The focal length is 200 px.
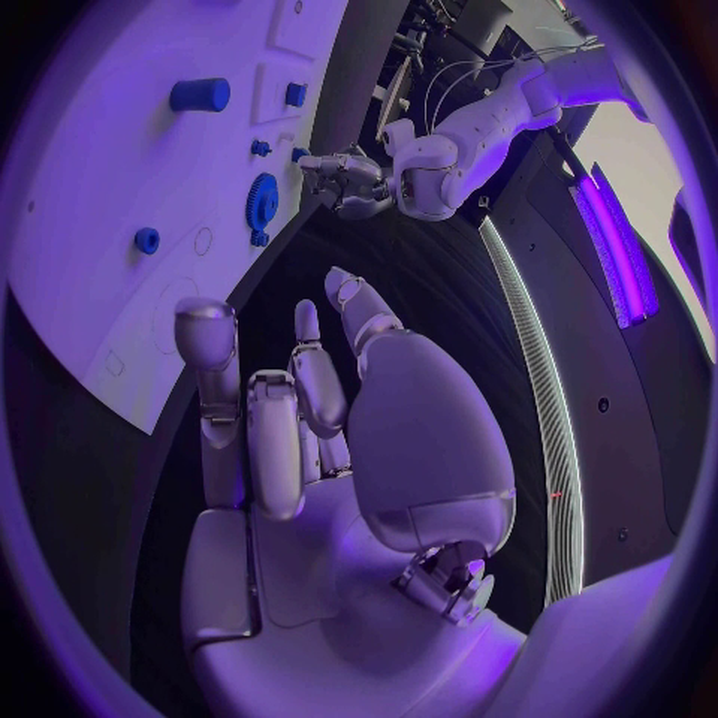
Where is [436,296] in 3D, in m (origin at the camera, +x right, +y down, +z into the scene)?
(0.483, -0.296, 1.105)

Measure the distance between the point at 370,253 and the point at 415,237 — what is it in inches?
21.67

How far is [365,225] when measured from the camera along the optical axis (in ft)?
3.695

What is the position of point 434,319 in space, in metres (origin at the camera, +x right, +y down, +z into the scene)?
(0.427, -0.172, 1.009)

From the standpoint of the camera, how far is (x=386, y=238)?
1168 mm

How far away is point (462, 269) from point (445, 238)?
13.07 inches

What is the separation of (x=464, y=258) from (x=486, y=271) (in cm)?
36.0

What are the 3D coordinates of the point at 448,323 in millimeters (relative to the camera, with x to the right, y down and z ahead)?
(522, -160, 1040)

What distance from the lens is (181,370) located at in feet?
0.577

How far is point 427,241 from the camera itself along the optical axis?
1399 millimetres

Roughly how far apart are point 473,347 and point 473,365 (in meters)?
0.115

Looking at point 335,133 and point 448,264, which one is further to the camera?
point 448,264

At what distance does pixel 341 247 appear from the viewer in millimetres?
958

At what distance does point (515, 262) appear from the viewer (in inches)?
64.93

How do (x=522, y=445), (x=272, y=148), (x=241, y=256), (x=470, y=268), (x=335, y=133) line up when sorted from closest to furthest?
1. (x=272, y=148)
2. (x=241, y=256)
3. (x=335, y=133)
4. (x=522, y=445)
5. (x=470, y=268)

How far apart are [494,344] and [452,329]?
16.57 inches

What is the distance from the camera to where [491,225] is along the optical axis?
214.8 cm

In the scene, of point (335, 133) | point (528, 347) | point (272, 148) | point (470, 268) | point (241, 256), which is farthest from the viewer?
point (470, 268)

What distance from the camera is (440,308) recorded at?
1.069 meters

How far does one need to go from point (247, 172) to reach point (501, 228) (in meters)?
3.010

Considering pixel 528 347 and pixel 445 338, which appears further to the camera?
pixel 528 347

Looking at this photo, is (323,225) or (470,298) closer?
(323,225)

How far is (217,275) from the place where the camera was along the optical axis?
19.2 cm
